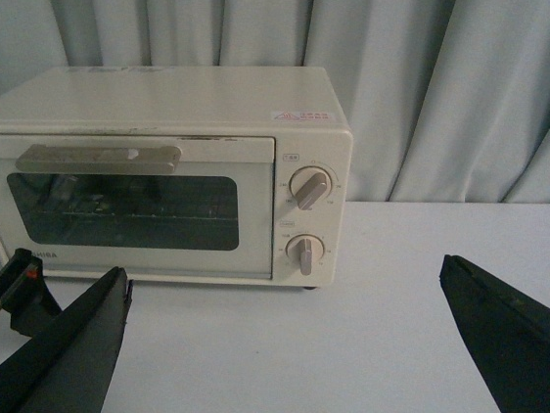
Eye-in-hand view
Input: Which edge of the photo, left or right, is the beige bar handle farther from?
[A] right
[B] left
Output: [A]
Input: If this photo were placed immediately to the right of another photo, would the beige bar handle be closer to the join than to this photo's outer edge?
[A] yes
[B] no
Output: [A]
